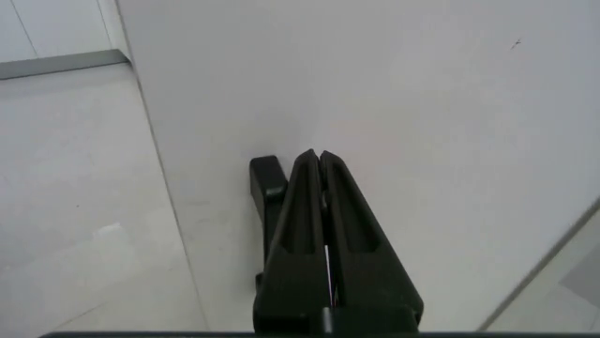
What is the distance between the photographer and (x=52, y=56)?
4.836 feet

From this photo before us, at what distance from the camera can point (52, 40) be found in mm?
1454

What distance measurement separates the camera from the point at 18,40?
139.4 cm

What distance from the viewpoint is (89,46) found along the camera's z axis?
1540 millimetres

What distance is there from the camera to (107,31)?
1.56m

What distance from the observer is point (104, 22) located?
1533 mm
